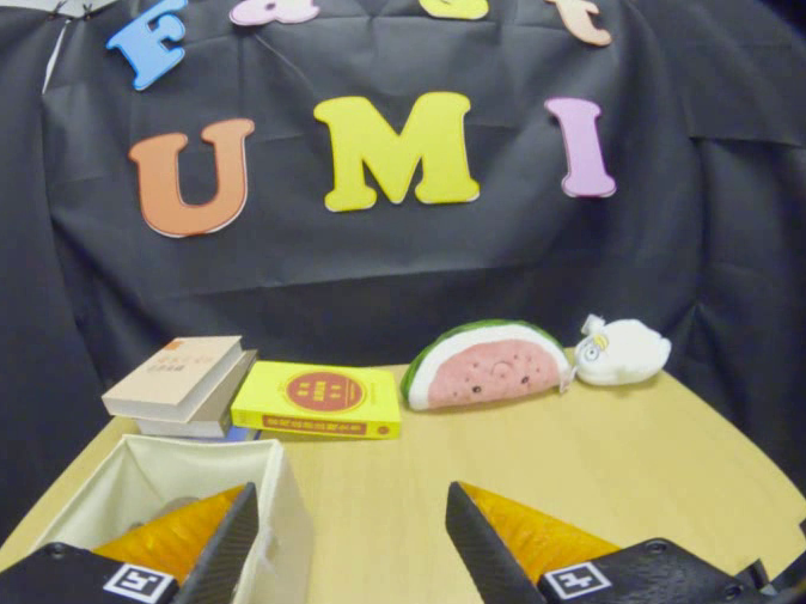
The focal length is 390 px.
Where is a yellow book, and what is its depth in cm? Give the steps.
Position in the image: (319, 400)
Endpoints: (237, 394), (400, 406)
Size in the image = √((400 − 237)² + (406 − 394)²) = 163 px
Physical size ≈ 26.3 cm
Depth = focal length × physical size / size in the image = 390 × 26.3 / 163 = 62.9 cm
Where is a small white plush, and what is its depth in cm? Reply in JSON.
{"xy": [621, 349], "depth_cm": 58.6}
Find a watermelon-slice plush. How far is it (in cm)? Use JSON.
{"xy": [487, 365], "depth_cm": 60.1}
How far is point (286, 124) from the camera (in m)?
0.799
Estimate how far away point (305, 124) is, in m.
0.794
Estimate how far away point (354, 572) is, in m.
0.321
